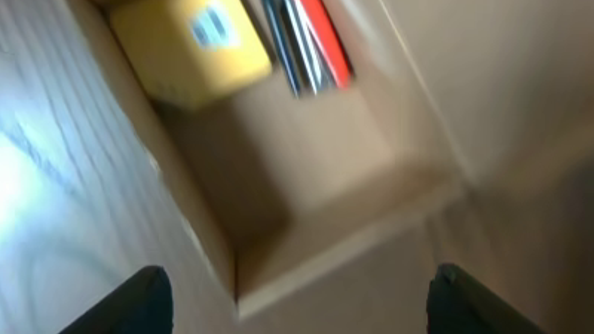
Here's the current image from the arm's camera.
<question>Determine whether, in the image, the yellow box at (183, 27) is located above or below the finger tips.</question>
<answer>above</answer>
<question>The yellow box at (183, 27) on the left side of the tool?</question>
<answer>yes</answer>
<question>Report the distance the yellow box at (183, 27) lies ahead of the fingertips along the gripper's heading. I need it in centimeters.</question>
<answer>23.1</answer>
